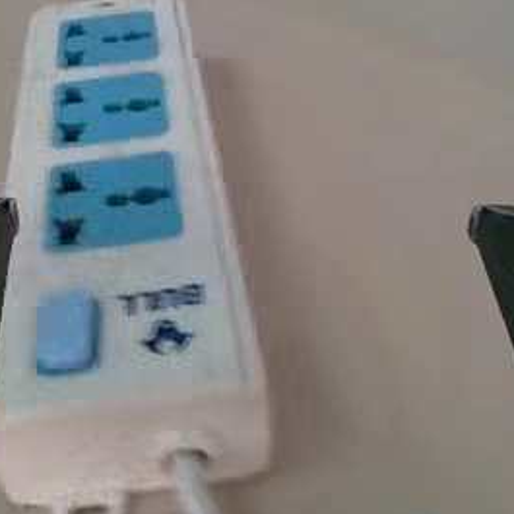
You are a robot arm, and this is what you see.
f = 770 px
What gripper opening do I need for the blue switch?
12 mm
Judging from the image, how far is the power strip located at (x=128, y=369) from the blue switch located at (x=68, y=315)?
18 mm
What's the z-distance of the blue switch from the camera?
159 mm
